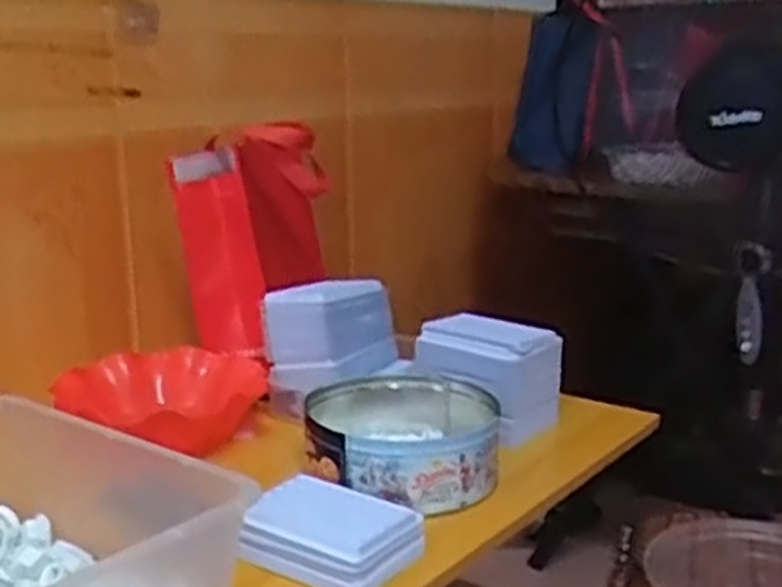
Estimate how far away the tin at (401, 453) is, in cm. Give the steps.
Endpoints: (307, 442), (498, 442)
True span ≈ 18.3 cm
Apparent span = 498 - 307 = 191 px
Focal length ≈ 950 px
Depth = focal length · true span / apparent span = 950 · 18.3 / 191 = 91.0 cm
